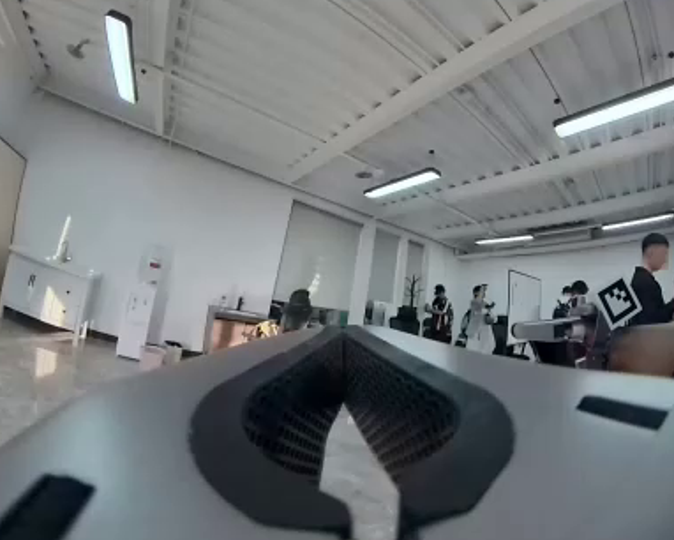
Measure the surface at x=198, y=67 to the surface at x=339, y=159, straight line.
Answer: Roughly 2.04 meters
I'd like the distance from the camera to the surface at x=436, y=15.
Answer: Roughly 1.11 meters
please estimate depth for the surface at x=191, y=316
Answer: Roughly 3.47 meters
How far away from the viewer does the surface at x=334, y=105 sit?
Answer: Roughly 2.23 meters
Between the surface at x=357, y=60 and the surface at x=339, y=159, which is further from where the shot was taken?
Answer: The surface at x=339, y=159
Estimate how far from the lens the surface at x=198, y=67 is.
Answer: Roughly 1.87 meters
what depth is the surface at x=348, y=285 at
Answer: Roughly 5.02 meters
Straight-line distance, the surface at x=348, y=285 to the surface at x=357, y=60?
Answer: Roughly 3.87 meters
